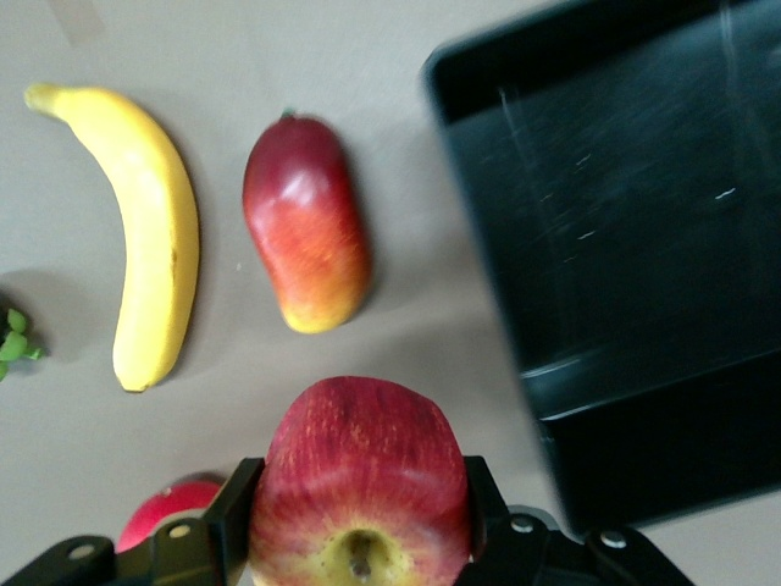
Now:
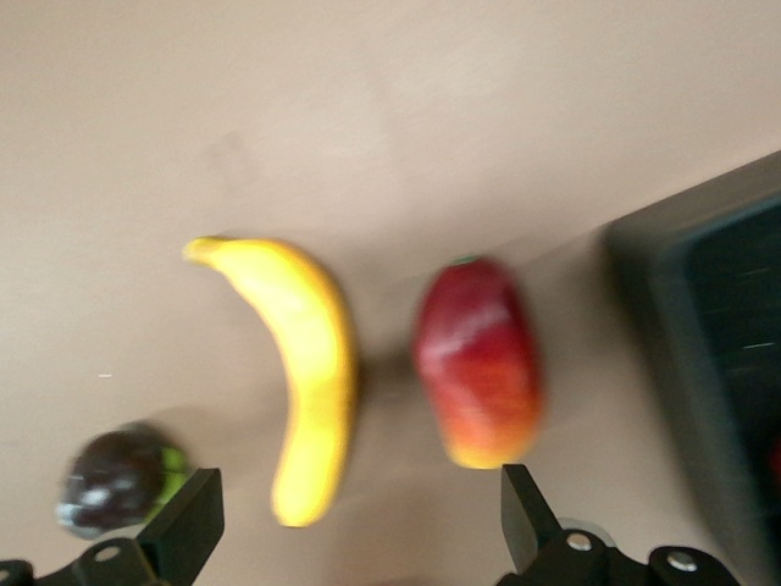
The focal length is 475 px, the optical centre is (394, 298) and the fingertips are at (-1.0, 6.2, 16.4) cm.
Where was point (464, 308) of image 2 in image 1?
[282, 156]
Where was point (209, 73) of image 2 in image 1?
out of view
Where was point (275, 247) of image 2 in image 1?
[112, 96]
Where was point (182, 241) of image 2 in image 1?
[26, 87]
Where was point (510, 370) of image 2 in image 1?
[329, 225]
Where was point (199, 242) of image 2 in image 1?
[40, 86]
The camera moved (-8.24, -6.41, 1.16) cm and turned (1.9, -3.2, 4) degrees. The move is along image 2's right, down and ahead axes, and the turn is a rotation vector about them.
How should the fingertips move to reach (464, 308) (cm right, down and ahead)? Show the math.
Same point in image 1: (282, 156)
Lens distortion: small
With the camera's turn undone = (282, 156) rotated by (-1.9, 3.2, -4) degrees = (302, 182)
Parallax in x = 302 - 464 = -162 px
Pixels from centre = 302 - 394 = -92 px
Depth = (focal length * move right - pixels from centre * move ahead) / parallax = (475 * (-8.24) - (-92) * 1.16) / (-162) = (-3914 - (-106.72)) / (-162) = -3807.28 / (-162) = 23.5 cm
Right of the camera = (x - centre x) * depth / focal length = (464 - 394) * 23.5 / 475 = 3.5 cm
Down from the camera = (y - centre y) * depth / focal length = (308 - 298) * 23.5 / 475 = 0.5 cm
Offset = (right, down, depth) - fingertips = (3.5, 0.5, 23.5) - (-1.0, 6.2, 16.4) = (4.5, -5.7, 7.1) cm
Between the fingers? no
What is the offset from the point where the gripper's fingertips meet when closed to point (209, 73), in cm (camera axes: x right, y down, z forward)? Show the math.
Same point in image 1: out of view, so can't triangulate
Depth by eye ≈ 25.6 cm
Right of the camera = (x - centre x) * depth / focal length = (209 - 394) * 25.6 / 475 = -10.0 cm
Down from the camera = (y - centre y) * depth / focal length = (73 - 298) * 25.6 / 475 = -12.1 cm
Offset = (right, down, depth) - fingertips = (-10.0, -12.1, 25.6) - (-1.0, 6.2, 16.4) = (-9.0, -18.3, 9.2) cm
Between the fingers? no
